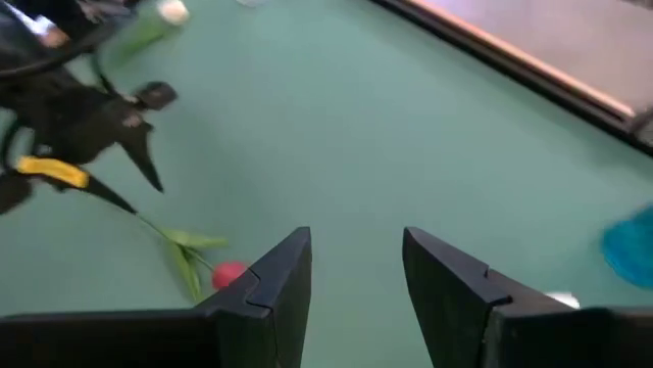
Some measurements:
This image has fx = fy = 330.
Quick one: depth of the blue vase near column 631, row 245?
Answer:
27.8 cm.
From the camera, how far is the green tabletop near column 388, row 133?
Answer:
The camera is 39.9 cm from the green tabletop near column 388, row 133.
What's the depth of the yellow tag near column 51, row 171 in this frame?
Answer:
Depth: 28.6 cm.
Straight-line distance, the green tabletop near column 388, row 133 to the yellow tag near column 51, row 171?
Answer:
I'd say 33.4 cm.
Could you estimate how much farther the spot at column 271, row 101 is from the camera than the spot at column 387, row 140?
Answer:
by 6.6 cm
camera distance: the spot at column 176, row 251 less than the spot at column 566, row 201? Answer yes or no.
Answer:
no
